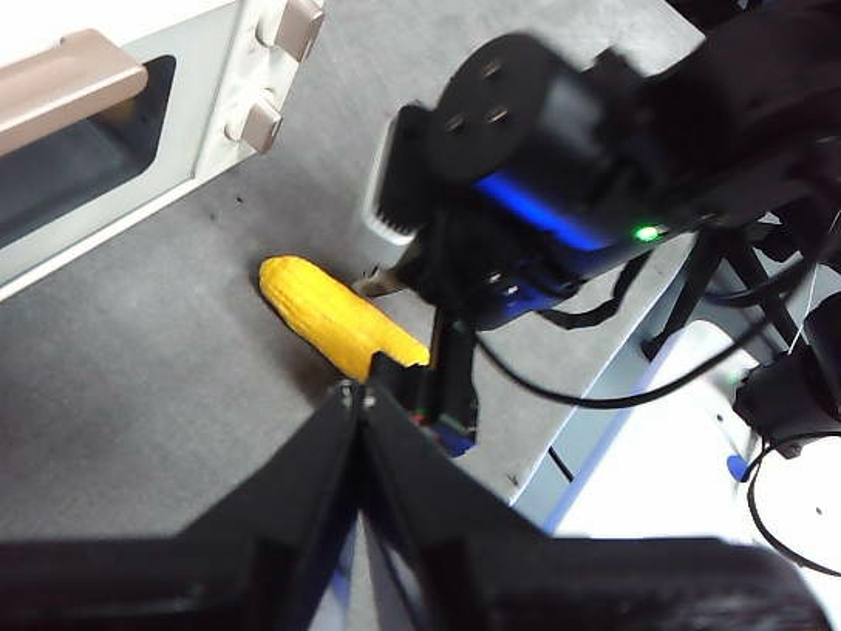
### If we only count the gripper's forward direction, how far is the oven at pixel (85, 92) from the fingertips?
The oven at pixel (85, 92): 0.125 metres.

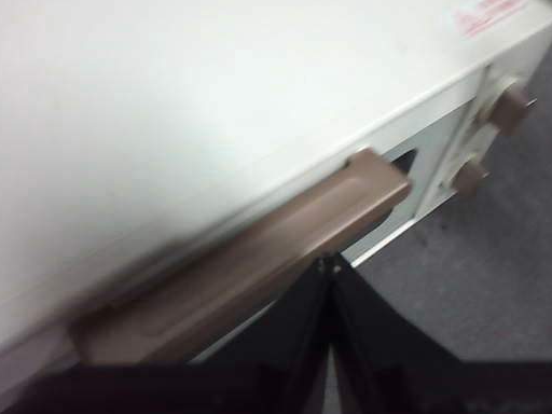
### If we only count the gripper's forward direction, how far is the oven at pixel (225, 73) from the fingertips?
The oven at pixel (225, 73): 0.118 metres.

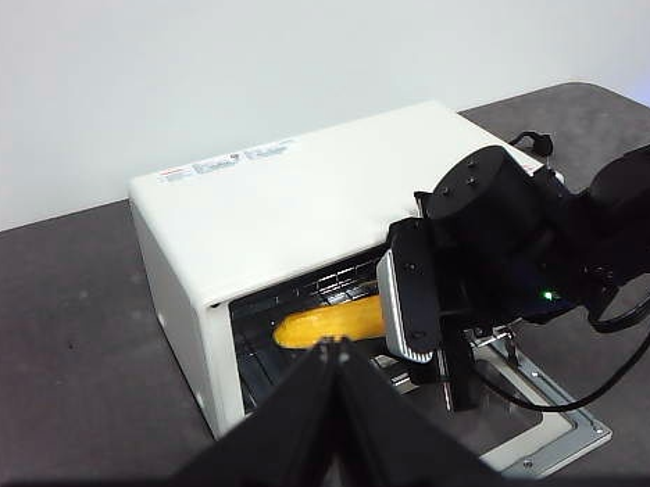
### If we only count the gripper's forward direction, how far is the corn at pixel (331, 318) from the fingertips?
The corn at pixel (331, 318): 0.316 metres.

